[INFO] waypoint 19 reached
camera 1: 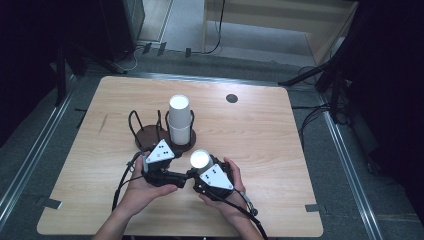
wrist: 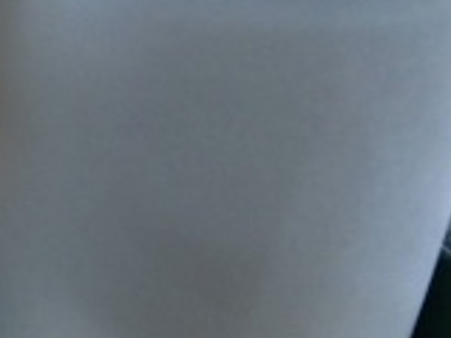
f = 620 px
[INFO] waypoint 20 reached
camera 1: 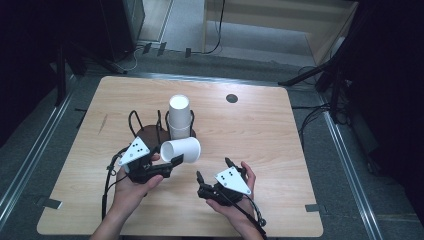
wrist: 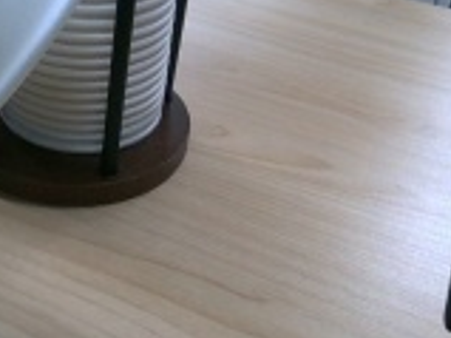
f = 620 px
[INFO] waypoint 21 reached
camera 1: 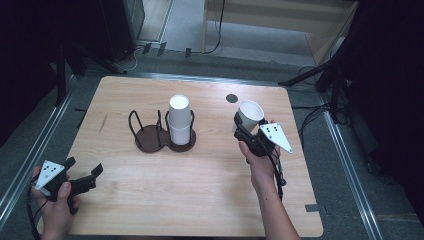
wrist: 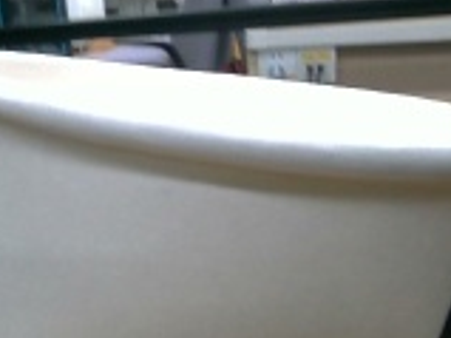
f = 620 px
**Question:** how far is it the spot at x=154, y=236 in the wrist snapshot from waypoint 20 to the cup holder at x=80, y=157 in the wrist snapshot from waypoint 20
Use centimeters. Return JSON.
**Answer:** {"estimate_cm": 4.6}

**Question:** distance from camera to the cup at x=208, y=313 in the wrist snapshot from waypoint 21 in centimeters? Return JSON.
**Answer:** {"estimate_cm": 5.8}

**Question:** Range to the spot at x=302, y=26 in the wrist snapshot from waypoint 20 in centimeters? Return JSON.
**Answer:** {"estimate_cm": 41.8}

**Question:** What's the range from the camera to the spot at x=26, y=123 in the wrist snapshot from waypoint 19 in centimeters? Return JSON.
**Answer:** {"estimate_cm": 5.3}

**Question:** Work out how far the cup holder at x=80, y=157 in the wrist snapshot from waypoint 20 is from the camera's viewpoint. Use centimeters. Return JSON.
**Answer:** {"estimate_cm": 24.9}

